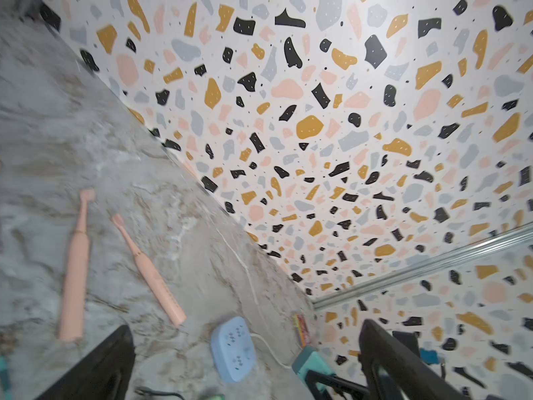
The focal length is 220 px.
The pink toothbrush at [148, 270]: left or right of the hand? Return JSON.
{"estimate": "left"}
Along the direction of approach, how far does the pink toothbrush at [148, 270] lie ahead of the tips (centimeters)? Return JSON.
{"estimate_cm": 23.7}
